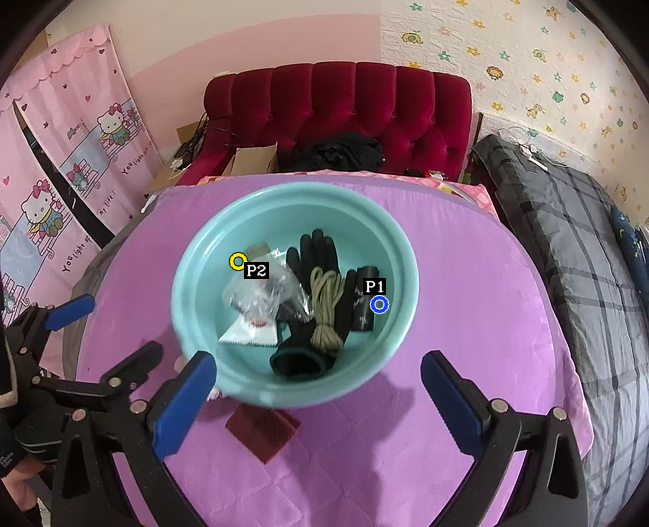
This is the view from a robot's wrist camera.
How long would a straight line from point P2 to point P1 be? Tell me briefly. A straight line from point P2 to point P1 would be 19.9 cm long.
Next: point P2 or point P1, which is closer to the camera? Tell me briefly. Checking point P2 against point P1, the one with less depth is point P1.
